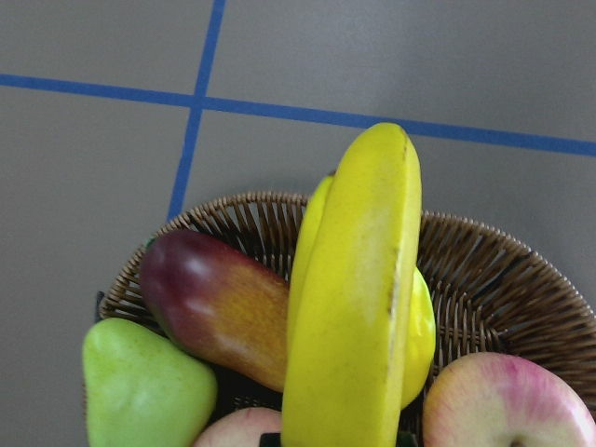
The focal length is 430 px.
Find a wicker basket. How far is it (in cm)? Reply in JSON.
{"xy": [501, 300], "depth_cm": 26.6}
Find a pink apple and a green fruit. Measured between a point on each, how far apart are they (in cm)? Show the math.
Pink apple: pixel (491, 399), depth ≈ 20.3 cm
Green fruit: pixel (150, 393), depth ≈ 22.8 cm
Offset across the image ≈ 17.0 cm
Depth offset = 22.8 - 20.3 = 2.5 cm
Straight-line distance = sqrt(offset across the image^2 + depth offset^2) = sqrt(17.0^2 + 2.5^2) = 17.2 cm
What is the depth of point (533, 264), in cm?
24.7
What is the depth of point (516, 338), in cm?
26.7
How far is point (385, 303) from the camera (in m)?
0.14
